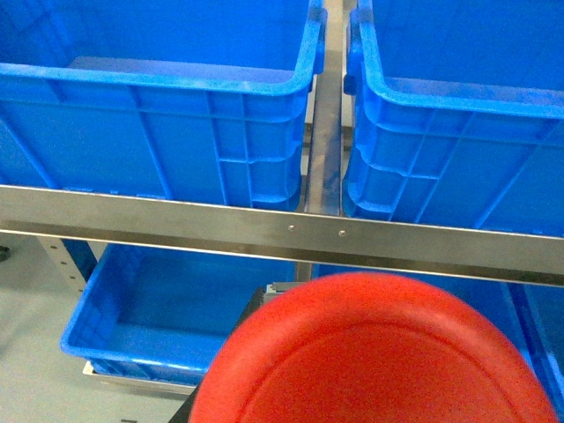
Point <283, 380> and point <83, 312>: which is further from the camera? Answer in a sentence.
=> Point <83, 312> lies farther out.
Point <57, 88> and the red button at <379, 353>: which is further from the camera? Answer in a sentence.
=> Point <57, 88> lies farther out.
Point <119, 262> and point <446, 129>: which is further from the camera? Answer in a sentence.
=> Point <119, 262> lies farther out.
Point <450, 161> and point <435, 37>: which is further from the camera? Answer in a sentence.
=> Point <435, 37> lies farther out.
